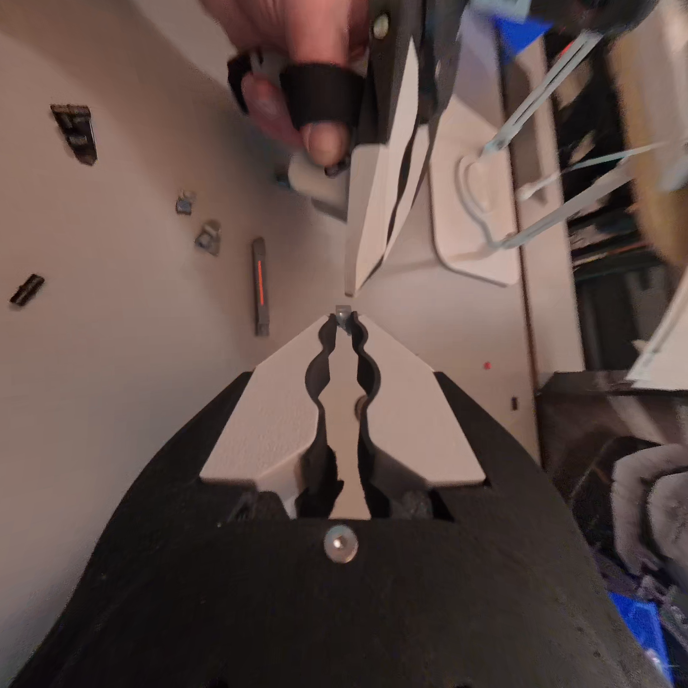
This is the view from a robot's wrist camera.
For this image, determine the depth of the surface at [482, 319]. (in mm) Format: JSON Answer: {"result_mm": 342}
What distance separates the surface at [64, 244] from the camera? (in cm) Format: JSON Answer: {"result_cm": 14.8}
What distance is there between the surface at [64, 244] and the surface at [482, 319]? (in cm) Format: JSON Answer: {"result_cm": 36.4}
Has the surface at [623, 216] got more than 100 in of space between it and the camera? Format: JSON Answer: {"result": false}
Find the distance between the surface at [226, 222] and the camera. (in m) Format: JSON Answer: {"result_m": 0.194}
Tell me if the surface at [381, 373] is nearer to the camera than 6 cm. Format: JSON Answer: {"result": false}
